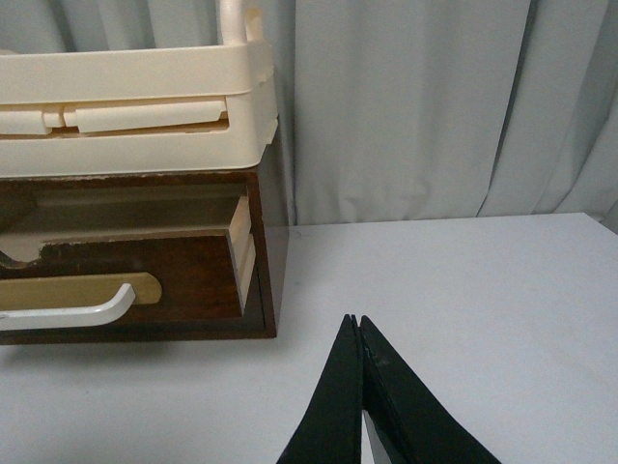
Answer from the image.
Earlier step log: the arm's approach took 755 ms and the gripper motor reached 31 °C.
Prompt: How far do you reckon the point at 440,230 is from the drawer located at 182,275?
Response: 52.8 cm.

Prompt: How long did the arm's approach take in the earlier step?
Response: The arm's approach took 755 ms.

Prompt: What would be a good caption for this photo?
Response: A robot gripper faces a little wooden cabinet on a white table.

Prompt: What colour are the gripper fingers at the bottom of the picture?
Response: The gripper fingers are black.

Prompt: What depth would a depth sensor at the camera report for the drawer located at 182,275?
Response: 30.1 cm.

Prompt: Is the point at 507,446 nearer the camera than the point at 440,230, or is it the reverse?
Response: The point at 507,446.

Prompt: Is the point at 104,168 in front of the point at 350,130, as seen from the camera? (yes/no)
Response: Yes.

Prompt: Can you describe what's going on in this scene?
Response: A small wooden cabinet with its drawer pulled open stands on a white tabletop, with a cream-coloured plastic item resting on top of it. Pale curtains hang behind the table. The dark tips of a gripper reach in from the bottom of the view.

